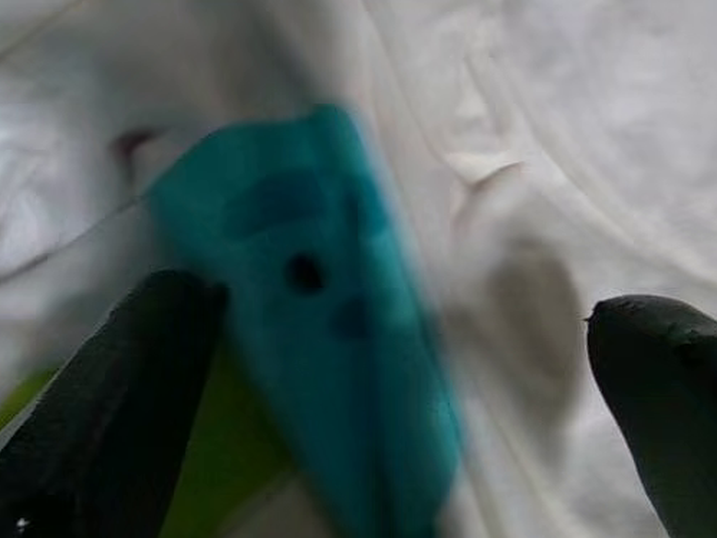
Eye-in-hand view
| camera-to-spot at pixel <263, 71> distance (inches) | 5.0 |
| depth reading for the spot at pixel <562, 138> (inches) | 5.8 |
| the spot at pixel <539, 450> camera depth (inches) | 4.3 |
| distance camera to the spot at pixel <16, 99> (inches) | 4.4 |
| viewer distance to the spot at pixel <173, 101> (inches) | 4.7 |
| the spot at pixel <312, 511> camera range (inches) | 3.8 |
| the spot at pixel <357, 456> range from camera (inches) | 3.9 |
